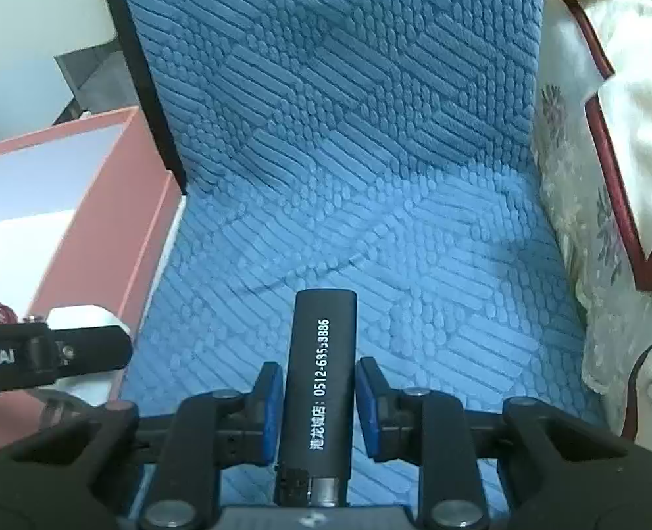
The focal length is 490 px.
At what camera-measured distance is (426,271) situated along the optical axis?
0.402 metres

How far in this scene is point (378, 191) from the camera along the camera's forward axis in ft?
1.553

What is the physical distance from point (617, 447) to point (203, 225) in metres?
0.454

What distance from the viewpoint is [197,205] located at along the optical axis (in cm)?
49.6

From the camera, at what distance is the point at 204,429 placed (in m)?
0.082

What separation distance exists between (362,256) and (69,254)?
0.238 metres

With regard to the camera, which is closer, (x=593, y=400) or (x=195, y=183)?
(x=593, y=400)

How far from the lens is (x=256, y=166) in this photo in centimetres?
48.2

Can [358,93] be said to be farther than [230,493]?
Yes

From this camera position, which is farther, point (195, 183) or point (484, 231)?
point (195, 183)

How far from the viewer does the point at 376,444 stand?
9.8 cm

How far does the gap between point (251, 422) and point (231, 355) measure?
0.943 ft

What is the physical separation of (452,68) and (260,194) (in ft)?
0.745

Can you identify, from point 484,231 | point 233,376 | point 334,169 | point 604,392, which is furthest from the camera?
point 334,169

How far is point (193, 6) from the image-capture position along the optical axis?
373 mm

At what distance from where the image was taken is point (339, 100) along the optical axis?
0.438 meters

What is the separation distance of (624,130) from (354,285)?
24.2cm

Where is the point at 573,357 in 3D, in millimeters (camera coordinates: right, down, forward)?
(184, 69, 326)

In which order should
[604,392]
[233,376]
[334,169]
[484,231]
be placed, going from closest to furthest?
[604,392]
[233,376]
[484,231]
[334,169]

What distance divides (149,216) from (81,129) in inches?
4.91

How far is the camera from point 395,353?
13.98 inches

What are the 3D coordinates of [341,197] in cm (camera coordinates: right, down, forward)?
(1.5, -6.5, 46.9)

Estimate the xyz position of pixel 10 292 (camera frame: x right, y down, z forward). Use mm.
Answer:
(-353, 32, 466)
